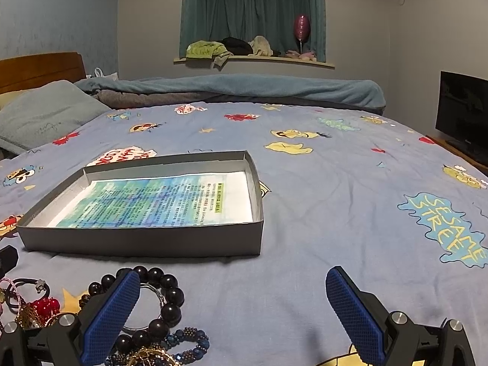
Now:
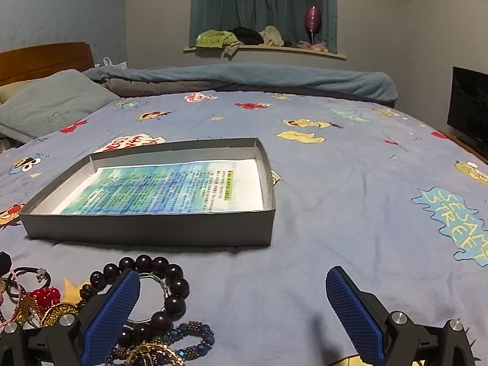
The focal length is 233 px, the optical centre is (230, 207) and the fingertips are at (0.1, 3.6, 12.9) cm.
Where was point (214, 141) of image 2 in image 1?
[204, 155]
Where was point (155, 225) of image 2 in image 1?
[149, 237]
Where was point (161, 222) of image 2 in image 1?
[155, 234]
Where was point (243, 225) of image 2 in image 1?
[234, 236]
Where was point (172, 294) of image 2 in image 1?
[168, 302]
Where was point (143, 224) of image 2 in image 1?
[138, 237]
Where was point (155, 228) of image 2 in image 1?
[150, 240]
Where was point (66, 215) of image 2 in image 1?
[62, 228]
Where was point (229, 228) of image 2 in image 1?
[220, 240]
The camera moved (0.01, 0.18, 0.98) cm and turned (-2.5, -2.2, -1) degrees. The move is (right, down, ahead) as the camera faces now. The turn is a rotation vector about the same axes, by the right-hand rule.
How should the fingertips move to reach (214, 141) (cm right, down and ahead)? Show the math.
Match in image 1: (204, 155)
Lens distortion: small
With the camera's turn undone = (204, 155) rotated by (2.5, 2.2, 1) degrees = (214, 144)
Parallax in y = 144 − 141 = 3 px, too small to triangulate
Estimated depth ≈ 33.6 cm
Right of the camera ≈ -2.4 cm
Down from the camera ≈ -9.7 cm
Offset = (right, down, depth) − fingertips = (-2.4, -9.7, 33.6) − (0.1, 3.6, 12.9) = (-2.5, -13.3, 20.7) cm
Between the fingers? no
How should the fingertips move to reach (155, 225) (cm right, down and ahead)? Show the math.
Match in image 1: (149, 237)
Lens distortion: small
With the camera's turn undone = (149, 237) rotated by (2.5, 2.2, 1) degrees = (159, 225)
Parallax in x = 159 − 155 = 4 px, too small to triangulate
Estimated depth ≈ 18.2 cm
Right of the camera ≈ -6.1 cm
Down from the camera ≈ 1.5 cm
Offset = (right, down, depth) − fingertips = (-6.1, 1.5, 18.2) − (0.1, 3.6, 12.9) = (-6.2, -2.1, 5.3) cm
Between the fingers? no
